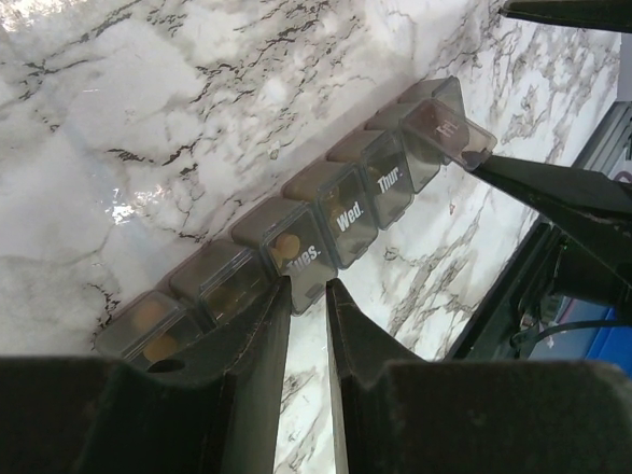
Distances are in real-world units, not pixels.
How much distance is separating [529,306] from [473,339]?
0.298ft

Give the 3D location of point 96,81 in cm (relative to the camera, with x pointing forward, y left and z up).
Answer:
(11.8, 6.2, 4.4)

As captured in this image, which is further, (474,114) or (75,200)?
(474,114)

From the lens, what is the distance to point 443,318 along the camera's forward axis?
0.303 m

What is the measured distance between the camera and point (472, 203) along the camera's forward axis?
29.9 cm

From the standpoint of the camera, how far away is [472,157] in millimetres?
176

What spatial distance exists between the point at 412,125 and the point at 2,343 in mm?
165

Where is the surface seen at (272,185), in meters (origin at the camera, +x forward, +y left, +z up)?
(0.170, 0.017, 0.021)

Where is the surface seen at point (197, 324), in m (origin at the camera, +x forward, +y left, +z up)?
(0.135, 0.038, -0.028)

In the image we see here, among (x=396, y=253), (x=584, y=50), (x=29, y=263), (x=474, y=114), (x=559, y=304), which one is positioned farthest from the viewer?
(x=559, y=304)

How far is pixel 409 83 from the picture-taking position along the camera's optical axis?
0.723ft

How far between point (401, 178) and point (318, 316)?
0.077 metres

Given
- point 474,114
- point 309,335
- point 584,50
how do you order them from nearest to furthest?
1. point 309,335
2. point 474,114
3. point 584,50

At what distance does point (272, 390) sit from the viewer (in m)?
0.118

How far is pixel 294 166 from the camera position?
0.176 m

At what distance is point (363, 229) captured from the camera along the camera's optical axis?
0.179 metres

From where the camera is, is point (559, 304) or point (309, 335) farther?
point (559, 304)

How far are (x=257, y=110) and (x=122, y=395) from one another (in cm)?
13.5

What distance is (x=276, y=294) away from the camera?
128 millimetres

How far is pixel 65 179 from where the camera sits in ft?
0.387

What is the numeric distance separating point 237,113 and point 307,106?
0.035 metres

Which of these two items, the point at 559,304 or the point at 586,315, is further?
the point at 586,315

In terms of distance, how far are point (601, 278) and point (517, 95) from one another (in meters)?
0.210
